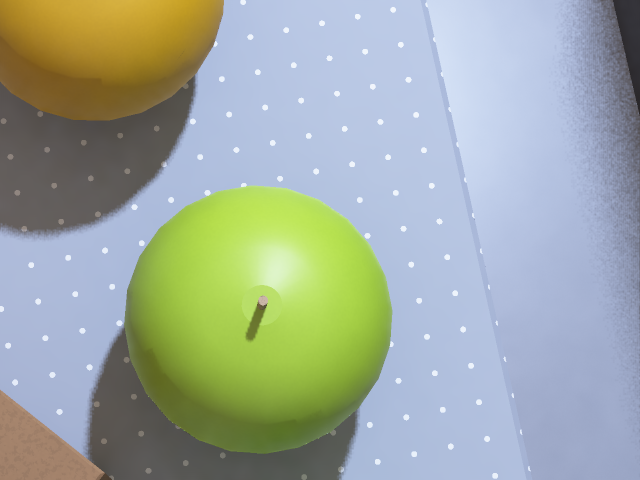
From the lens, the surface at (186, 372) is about 559 millimetres away.
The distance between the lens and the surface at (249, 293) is 555 millimetres.
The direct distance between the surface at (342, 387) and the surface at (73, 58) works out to 112 millimetres.
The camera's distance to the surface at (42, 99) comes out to 585 millimetres.
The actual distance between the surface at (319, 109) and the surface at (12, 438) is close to 138 millimetres.
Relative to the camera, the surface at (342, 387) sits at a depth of 565 millimetres.
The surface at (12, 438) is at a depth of 564 millimetres.
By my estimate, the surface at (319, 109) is 631 millimetres from the camera.
